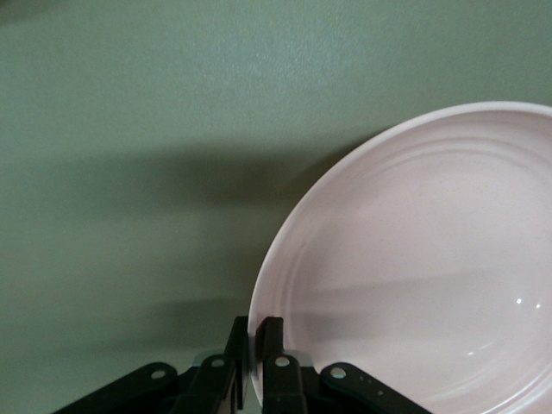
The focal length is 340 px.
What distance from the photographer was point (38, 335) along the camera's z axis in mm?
172

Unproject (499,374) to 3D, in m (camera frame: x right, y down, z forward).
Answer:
(0.121, 0.090, 0.181)

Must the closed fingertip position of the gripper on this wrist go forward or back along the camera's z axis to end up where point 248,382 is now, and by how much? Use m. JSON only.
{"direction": "forward", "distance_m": 0.020}

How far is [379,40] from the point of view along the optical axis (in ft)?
0.46

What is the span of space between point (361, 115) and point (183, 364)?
0.16 m

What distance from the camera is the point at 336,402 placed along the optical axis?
0.10 metres

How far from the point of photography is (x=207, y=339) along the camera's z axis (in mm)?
176

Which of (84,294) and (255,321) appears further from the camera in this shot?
(84,294)

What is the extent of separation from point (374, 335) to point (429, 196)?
0.08 meters

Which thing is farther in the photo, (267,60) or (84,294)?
(84,294)

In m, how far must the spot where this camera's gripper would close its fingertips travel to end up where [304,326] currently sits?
0.02

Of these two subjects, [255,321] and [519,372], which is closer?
[255,321]

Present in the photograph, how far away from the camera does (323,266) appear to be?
163 millimetres

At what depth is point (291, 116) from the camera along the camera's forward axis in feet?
0.49

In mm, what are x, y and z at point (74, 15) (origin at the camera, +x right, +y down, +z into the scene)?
(-82, -79, 134)

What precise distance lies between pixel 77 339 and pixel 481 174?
0.22m

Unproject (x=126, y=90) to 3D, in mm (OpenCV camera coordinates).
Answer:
(-65, -52, 142)

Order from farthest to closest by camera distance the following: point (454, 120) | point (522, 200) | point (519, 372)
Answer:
point (519, 372), point (522, 200), point (454, 120)

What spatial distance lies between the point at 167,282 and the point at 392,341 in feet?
0.40

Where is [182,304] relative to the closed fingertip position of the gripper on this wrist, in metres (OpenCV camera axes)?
(-0.039, -0.014, 0.006)

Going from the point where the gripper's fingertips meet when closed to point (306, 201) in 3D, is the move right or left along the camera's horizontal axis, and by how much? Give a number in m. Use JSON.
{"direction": "right", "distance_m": 0.022}

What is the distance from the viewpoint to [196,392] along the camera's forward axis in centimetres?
9.4

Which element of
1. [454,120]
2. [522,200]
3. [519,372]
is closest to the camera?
[454,120]

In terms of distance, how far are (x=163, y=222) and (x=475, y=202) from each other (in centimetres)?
14.9

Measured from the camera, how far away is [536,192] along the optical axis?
15.6 cm

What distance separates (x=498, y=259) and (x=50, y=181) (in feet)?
0.71

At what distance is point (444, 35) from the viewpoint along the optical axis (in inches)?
5.58
